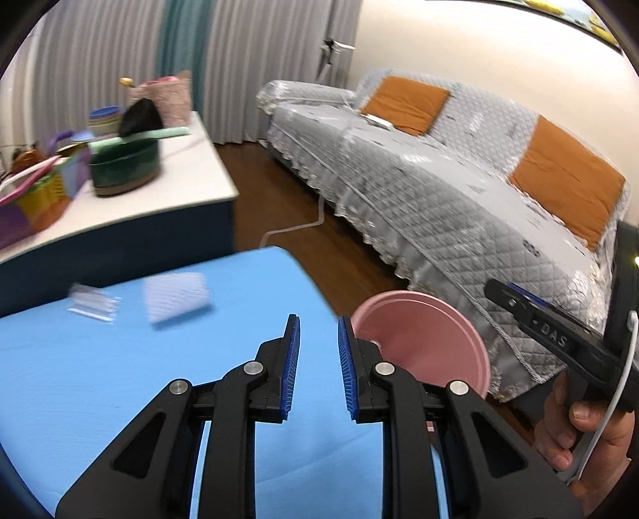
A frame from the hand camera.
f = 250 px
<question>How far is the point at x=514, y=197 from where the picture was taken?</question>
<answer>628 mm</answer>
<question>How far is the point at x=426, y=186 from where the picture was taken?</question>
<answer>612 mm</answer>
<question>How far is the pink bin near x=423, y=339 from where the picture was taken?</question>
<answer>440 mm</answer>
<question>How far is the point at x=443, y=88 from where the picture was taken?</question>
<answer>1035 mm</answer>
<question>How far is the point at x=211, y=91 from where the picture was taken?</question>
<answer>1477 mm</answer>
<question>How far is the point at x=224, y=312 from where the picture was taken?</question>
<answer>283 mm</answer>
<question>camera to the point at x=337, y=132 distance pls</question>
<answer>891 mm</answer>
